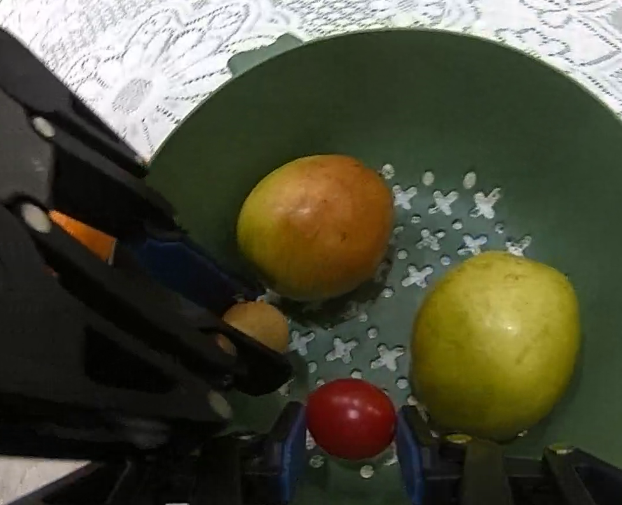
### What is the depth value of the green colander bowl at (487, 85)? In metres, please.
0.186 m

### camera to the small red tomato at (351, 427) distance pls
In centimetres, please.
13.8 cm

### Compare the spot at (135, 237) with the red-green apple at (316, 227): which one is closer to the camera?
the spot at (135, 237)

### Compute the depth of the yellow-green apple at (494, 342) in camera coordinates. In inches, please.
5.7 in

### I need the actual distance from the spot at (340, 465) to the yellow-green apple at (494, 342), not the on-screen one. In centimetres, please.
8.8 cm

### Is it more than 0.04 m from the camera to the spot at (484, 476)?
yep

